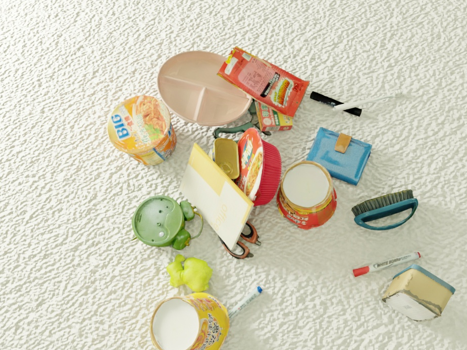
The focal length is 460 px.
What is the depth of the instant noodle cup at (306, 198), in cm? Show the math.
Edges: (306, 160), (306, 229)
Real span across the view ≈ 15.1 cm
Span in the image = 229 - 160 = 69 px
Distance from the camera = focal length · real span / span in the image = 460 · 15.1 / 69 = 100.7 cm
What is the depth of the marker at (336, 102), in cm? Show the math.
Edges: (310, 94), (361, 113)
Real span across the view ≈ 13.3 cm
Span in the image = √((361 - 310)² + (113 - 94)²) = 54 px
Distance from the camera = focal length · real span / span in the image = 460 · 13.3 / 54 = 113.3 cm
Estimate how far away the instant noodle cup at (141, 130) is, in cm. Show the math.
Edges: (144, 95), (144, 164)
Real span across the view ≈ 16.6 cm
Span in the image = 164 - 95 = 69 px
Distance from the camera = focal length · real span / span in the image = 460 · 16.6 / 69 = 110.7 cm
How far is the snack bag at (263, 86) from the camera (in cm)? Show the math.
Edges: (223, 62), (301, 100)
Real span across the view ≈ 20.7 cm
Span in the image = √((301 - 223)² + (100 - 62)²) = 87 px
Distance from the camera = focal length · real span / span in the image = 460 · 20.7 / 87 = 109.4 cm
